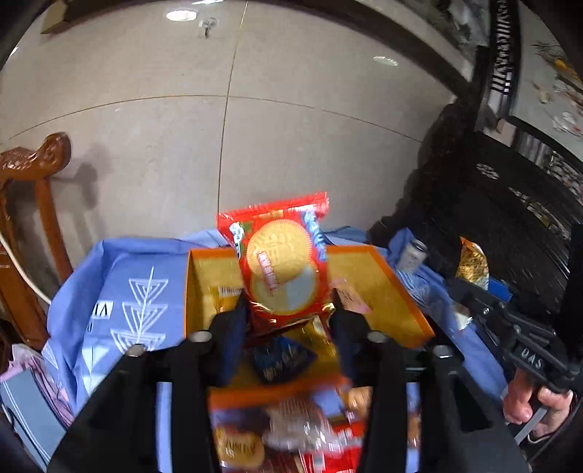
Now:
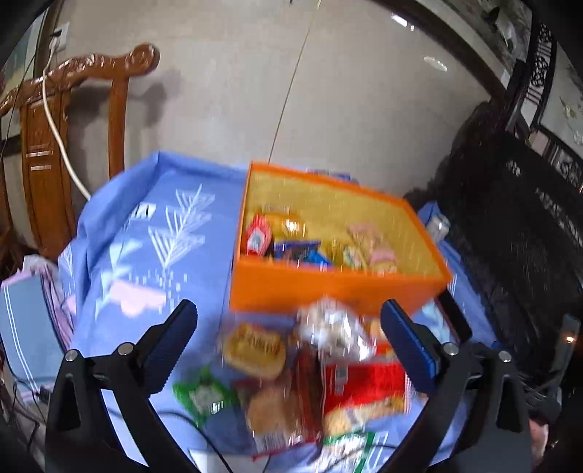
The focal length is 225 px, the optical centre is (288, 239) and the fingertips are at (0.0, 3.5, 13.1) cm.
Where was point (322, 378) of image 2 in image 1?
[300, 465]
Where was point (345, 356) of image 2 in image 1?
[316, 449]
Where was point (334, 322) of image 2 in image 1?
[297, 432]
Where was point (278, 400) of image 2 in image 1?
out of view
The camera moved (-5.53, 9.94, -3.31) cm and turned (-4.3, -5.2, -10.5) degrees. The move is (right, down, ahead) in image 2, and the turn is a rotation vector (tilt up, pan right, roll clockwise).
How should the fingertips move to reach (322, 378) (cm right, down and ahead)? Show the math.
Same point in image 1: (300, 465)
Lens distortion: too large to triangulate
Depth ≈ 21.5 cm
Right of the camera ≈ 3.9 cm
Down from the camera ≈ 15.7 cm
From the fingertips = (right, down, depth) - fingertips = (3.9, 15.7, 21.5) - (0.0, 3.5, 13.1) = (3.9, 12.2, 8.4) cm
If I closed now, would that point be between the fingertips? no
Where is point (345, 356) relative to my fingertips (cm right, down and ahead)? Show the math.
Same point in image 1: (316, 449)
Lens distortion: too large to triangulate
Depth ≈ 20.4 cm
Right of the camera ≈ 5.9 cm
Down from the camera ≈ 12.1 cm
From the fingertips = (right, down, depth) - fingertips = (5.9, 12.1, 20.4) - (0.0, 3.5, 13.1) = (5.9, 8.6, 7.3) cm
If I closed now, would that point be between the fingertips? no
